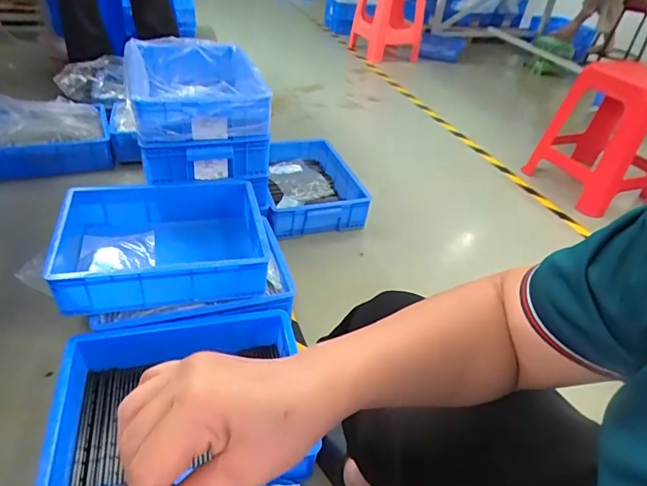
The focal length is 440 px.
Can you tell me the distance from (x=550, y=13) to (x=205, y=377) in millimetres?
2439

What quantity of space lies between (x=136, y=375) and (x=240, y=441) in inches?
30.18

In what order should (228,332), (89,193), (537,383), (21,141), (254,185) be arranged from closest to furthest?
(537,383)
(228,332)
(89,193)
(254,185)
(21,141)

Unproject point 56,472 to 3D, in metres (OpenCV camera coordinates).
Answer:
(-0.393, 0.337, 0.647)

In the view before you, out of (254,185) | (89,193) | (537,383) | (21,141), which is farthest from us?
(21,141)

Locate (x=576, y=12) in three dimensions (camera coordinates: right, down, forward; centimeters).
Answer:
(119.8, -109.0, 208.7)

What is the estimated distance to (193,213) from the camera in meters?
1.14

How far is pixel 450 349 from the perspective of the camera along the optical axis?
0.32 m

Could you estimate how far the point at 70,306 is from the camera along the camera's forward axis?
2.760 feet

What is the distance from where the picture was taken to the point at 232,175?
1175mm

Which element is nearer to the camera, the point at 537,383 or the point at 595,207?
the point at 537,383

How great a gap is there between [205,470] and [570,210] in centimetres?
159.9

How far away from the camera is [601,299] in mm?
267

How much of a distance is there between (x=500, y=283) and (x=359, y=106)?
7.836 feet

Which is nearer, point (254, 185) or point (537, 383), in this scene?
point (537, 383)

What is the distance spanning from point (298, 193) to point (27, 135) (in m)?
0.92

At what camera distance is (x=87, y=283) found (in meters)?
0.82

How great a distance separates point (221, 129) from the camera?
1.09m

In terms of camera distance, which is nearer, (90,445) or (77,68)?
(90,445)

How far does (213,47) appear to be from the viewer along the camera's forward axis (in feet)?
4.82

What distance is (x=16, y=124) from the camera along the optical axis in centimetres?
143.9

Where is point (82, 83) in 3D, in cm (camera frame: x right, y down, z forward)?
(-108.7, -71.9, 198.7)

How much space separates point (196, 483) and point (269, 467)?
3.7cm
